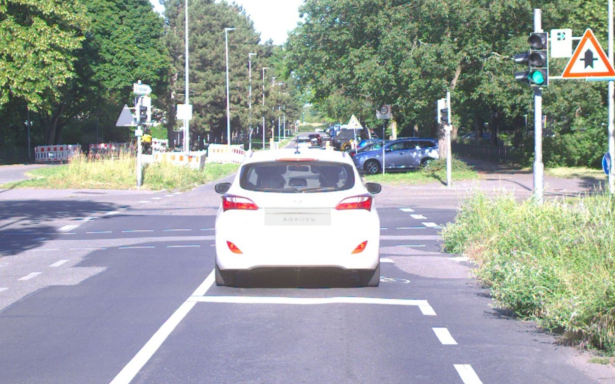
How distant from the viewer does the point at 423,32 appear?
2254 inches

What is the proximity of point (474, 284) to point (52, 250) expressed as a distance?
7.81 m

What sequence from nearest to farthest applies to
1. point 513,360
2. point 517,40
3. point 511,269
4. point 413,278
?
point 513,360
point 511,269
point 413,278
point 517,40

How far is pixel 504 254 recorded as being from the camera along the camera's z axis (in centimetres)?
1697

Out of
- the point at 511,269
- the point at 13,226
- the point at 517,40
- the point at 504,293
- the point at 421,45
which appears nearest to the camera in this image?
the point at 504,293

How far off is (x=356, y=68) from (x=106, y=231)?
107 feet

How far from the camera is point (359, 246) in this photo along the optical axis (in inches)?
589

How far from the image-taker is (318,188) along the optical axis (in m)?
15.1

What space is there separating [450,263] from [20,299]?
6136 mm

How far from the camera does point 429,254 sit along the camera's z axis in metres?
20.7

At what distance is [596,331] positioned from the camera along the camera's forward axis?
11019mm

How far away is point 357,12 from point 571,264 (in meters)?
45.3

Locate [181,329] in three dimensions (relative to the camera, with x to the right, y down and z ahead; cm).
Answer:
(-105, 114, 1233)

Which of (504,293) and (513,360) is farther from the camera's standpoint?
(504,293)

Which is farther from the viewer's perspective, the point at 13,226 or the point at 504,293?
the point at 13,226

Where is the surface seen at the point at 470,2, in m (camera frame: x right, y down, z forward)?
(6.02, -6.95, 54.56)

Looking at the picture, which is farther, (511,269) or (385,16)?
(385,16)

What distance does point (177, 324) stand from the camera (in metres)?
12.7

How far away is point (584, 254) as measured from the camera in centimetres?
1377

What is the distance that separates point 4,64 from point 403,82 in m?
28.6

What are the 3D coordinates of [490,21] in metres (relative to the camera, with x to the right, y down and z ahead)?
(7.26, -6.72, 58.70)

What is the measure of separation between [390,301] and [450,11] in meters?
40.9

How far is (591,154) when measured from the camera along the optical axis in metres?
65.1
